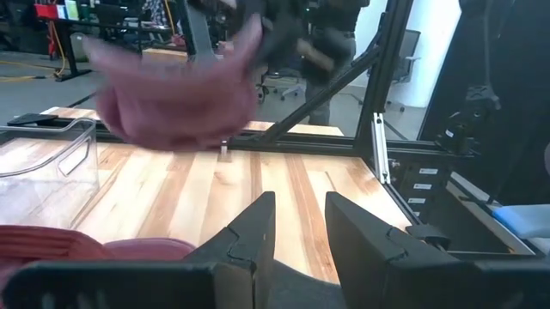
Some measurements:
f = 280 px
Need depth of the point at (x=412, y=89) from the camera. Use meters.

3.73

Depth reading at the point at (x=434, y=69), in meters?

3.38

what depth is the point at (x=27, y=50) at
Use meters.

4.33

